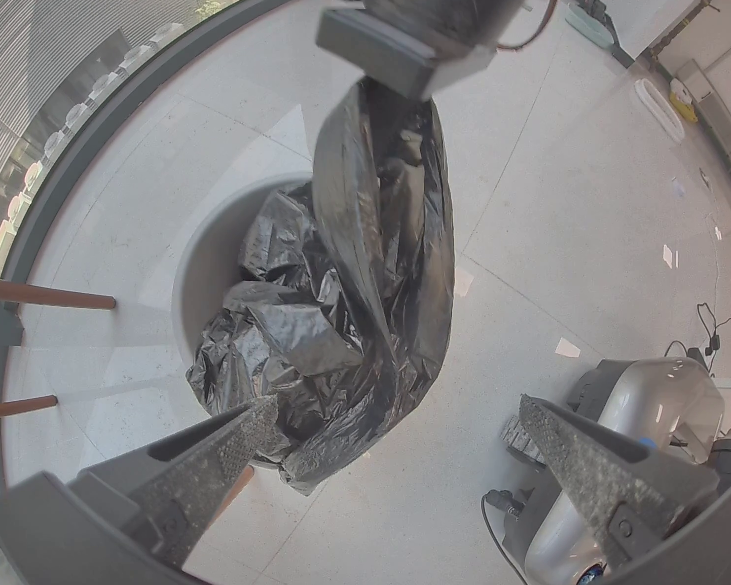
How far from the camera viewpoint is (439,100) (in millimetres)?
531

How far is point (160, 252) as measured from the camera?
0.415 meters

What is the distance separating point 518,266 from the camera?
0.486 metres

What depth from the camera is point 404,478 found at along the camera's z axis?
410 mm

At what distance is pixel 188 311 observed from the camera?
0.669 feet

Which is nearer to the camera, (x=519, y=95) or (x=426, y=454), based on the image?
(x=426, y=454)

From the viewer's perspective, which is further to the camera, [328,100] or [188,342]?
[328,100]

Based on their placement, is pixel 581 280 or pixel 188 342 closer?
pixel 188 342

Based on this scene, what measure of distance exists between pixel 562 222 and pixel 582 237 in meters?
0.079

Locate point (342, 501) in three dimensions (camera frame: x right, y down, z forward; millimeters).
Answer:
(-49, 385, 395)

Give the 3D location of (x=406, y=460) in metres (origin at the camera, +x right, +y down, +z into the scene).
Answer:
(0.069, 0.307, 0.415)

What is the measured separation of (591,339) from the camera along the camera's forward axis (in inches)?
18.74

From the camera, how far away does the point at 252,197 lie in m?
0.212

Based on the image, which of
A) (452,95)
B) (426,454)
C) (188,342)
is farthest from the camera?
(452,95)

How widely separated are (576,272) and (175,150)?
97.0cm

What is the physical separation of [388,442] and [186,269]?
1.345 ft

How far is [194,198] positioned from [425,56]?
1.718ft

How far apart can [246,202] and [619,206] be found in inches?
38.58

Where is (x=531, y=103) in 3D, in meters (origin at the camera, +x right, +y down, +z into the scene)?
(0.505, -0.585, 0.567)

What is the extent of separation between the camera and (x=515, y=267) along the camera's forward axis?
485mm

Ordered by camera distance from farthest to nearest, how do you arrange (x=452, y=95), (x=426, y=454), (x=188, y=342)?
(x=452, y=95) → (x=426, y=454) → (x=188, y=342)

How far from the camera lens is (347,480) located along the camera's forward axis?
0.403 m

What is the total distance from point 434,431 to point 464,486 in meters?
0.146
